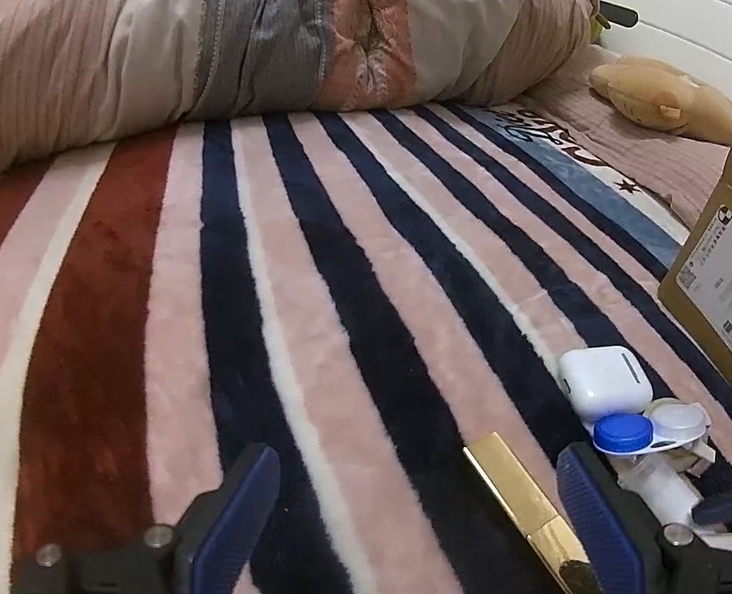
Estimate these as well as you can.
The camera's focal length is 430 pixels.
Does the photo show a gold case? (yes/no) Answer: Yes
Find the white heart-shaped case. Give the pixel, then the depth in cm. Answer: Not in this picture
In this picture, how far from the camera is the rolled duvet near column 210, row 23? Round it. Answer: 35 cm
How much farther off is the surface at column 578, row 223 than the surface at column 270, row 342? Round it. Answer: 14 cm
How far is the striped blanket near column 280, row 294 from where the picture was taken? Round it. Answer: 23 cm
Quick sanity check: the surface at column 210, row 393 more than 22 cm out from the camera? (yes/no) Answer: No
